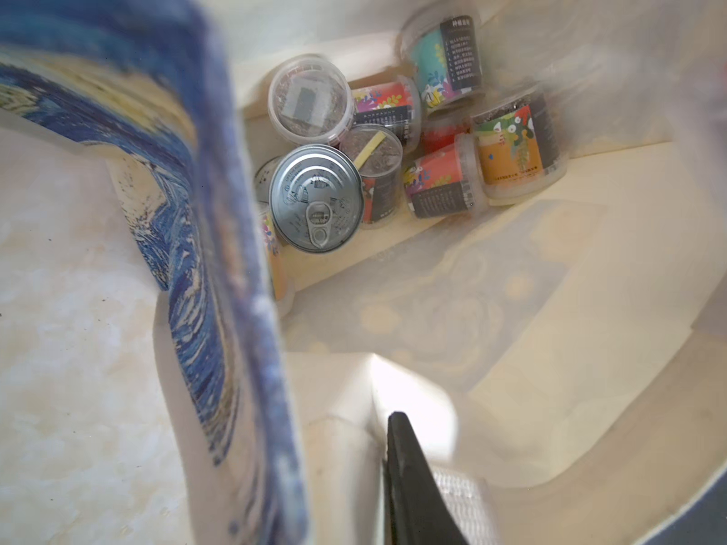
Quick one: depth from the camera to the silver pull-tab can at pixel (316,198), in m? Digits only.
0.223
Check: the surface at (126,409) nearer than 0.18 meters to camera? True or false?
False
